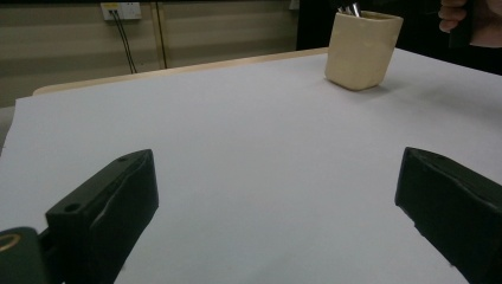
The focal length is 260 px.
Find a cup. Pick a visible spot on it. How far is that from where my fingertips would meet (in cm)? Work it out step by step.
Where the fingertips would meet: at (273, 159), depth ≈ 11.4 cm
Cup: at (365, 36), depth ≈ 36.9 cm
Ahead = object depth − fingertip depth = 36.9 − 11.4 = 25.5 cm
Right of the fingertips ≈ 15.5 cm
Down from the fingertips ≈ -16.1 cm
Total distance = √(ahead² + right² + down²) = √(25.5² + 15.5² + (-16.1)²) = 33.9 cm
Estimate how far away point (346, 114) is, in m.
0.354
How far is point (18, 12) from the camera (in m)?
1.050
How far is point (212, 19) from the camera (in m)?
1.506
